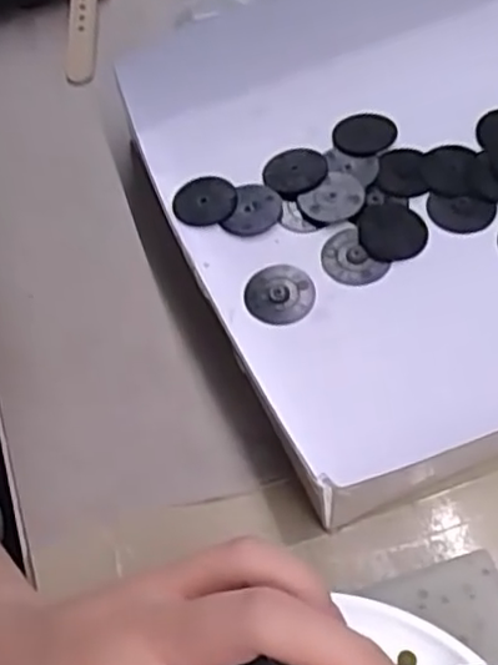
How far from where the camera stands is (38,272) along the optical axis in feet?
1.065

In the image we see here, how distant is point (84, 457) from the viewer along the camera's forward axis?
0.283 meters

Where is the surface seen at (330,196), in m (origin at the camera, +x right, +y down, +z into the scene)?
(0.033, -0.056, 0.321)

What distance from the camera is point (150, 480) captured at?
276mm

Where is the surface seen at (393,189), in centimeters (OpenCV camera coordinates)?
(6.0, -5.9, 32.4)

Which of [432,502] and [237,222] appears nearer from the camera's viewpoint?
[432,502]

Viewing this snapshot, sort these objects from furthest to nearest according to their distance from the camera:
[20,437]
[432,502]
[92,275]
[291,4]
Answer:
[291,4] > [92,275] > [20,437] > [432,502]

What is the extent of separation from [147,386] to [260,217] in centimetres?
8.6

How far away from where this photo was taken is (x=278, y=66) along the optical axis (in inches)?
14.46

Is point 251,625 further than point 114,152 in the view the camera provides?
No

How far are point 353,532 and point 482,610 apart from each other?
1.99 inches

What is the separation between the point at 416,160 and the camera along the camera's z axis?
0.331 m

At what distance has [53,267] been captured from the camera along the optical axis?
32.7cm

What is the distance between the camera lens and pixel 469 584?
0.723 feet

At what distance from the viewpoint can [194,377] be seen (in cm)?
29.3

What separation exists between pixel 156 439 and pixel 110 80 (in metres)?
0.181

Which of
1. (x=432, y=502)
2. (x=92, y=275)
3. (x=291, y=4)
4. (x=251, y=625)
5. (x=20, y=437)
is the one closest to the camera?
(x=251, y=625)

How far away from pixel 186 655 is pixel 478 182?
0.747 ft

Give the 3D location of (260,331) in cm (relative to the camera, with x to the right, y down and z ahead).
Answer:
(0.4, 0.0, 29.8)

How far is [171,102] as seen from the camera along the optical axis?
0.366 metres

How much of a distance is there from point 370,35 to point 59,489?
0.824 feet

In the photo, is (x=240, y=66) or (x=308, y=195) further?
(x=240, y=66)
